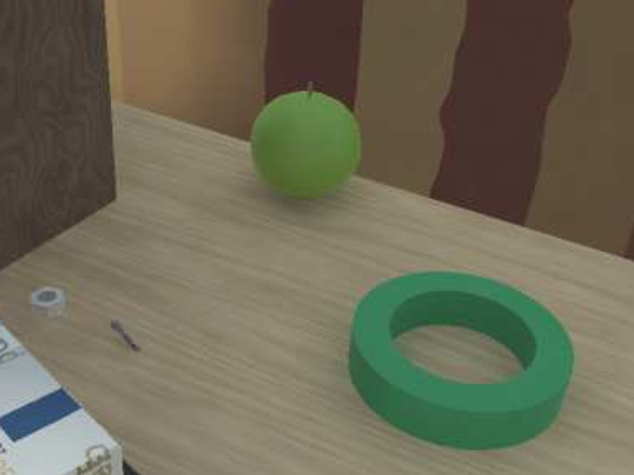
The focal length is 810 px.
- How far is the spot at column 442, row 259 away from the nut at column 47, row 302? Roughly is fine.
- approximately 24 centimeters
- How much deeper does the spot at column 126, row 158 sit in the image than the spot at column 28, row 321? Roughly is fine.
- approximately 17 centimeters
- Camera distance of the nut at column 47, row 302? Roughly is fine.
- approximately 44 centimeters
